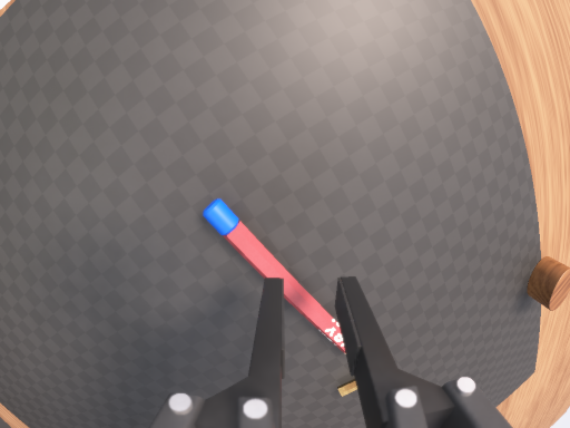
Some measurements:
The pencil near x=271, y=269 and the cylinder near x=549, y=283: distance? The distance is about 19.7 centimetres.
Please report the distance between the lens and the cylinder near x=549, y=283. Maybe 14.6 centimetres.
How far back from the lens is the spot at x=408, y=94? The depth is 11.4 centimetres.
